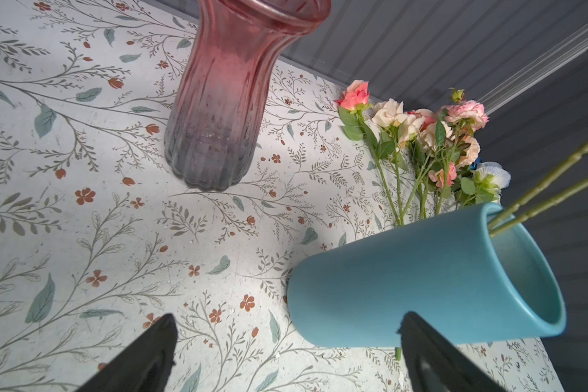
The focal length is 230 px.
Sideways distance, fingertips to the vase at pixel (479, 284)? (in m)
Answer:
right 0.098
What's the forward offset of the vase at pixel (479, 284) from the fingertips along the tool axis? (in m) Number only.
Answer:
0.022
